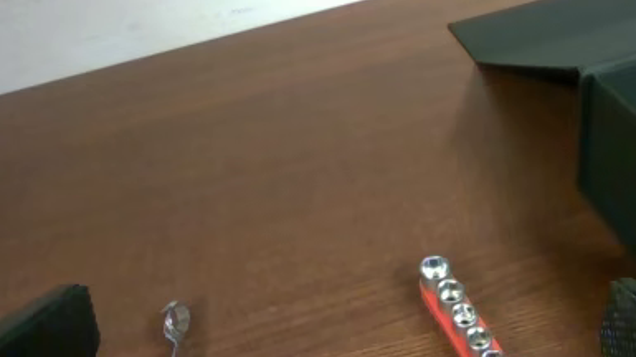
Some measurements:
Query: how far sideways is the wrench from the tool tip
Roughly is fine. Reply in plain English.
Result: 97 millimeters to the left, roughly.
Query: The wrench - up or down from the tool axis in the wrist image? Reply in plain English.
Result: Move down in the image.
